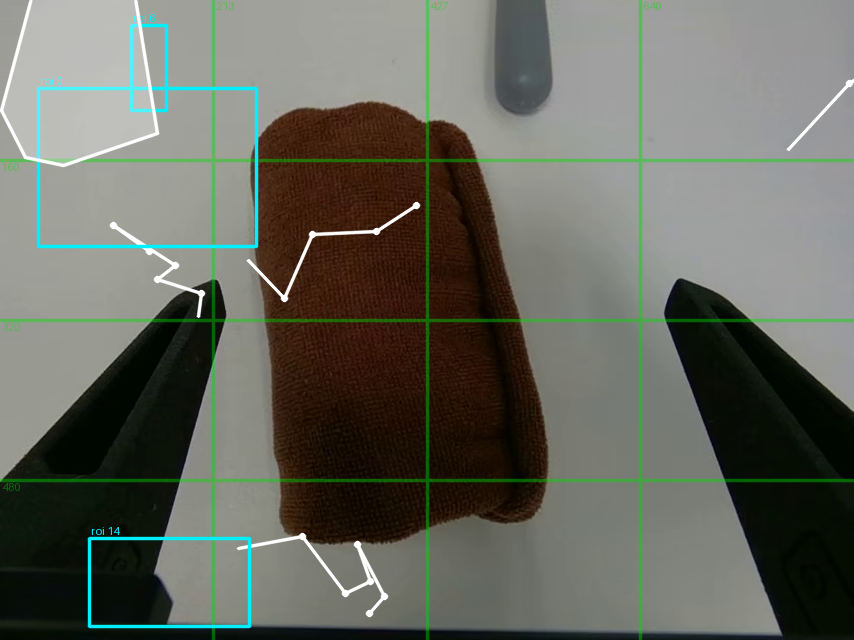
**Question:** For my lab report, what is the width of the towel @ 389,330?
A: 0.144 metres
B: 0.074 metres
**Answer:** B: 0.074 metres

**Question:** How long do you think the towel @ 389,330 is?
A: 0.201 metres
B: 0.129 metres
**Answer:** B: 0.129 metres

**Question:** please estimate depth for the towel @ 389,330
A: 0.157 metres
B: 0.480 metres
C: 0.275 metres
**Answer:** A: 0.157 metres

